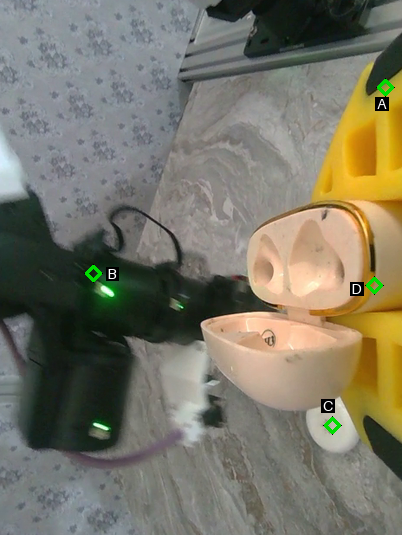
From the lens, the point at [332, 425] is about 296 mm away.
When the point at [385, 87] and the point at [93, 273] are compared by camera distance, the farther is the point at [93, 273].
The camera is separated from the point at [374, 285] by 55 mm.
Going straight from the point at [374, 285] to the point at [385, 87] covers 33 mm.
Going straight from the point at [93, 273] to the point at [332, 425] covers 240 mm.
